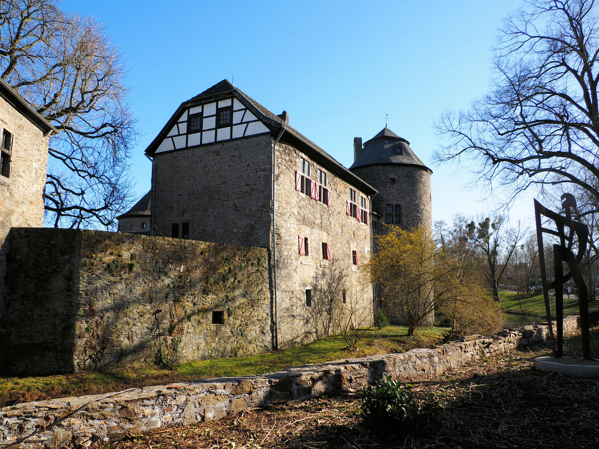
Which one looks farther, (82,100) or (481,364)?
(82,100)

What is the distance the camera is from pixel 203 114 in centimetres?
1519

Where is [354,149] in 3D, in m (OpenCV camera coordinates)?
(4.16, -5.68, 29.45)

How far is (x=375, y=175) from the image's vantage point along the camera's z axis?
970 inches

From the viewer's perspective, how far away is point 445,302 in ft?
54.2

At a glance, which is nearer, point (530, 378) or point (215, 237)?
point (530, 378)

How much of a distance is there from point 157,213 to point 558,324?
13.7 meters

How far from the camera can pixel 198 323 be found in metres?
10.9

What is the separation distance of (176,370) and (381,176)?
1814 cm

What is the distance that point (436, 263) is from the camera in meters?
17.3

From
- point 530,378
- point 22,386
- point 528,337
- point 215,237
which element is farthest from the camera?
point 215,237

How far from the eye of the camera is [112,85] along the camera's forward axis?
16.7 meters

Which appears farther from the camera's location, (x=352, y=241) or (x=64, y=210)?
(x=352, y=241)

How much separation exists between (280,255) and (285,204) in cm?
189

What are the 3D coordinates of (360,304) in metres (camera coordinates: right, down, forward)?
(3.10, 4.07, 19.86)

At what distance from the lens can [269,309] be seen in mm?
12831

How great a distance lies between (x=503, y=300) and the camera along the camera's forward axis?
43.6 meters

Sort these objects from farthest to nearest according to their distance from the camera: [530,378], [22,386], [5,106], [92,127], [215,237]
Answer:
[92,127] > [215,237] > [5,106] > [22,386] > [530,378]

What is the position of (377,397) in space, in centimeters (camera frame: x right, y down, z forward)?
(80, 177, 399)

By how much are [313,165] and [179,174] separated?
5.50m

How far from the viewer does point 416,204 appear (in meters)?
24.6

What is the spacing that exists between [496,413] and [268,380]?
107 inches

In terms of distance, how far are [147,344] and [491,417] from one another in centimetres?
820
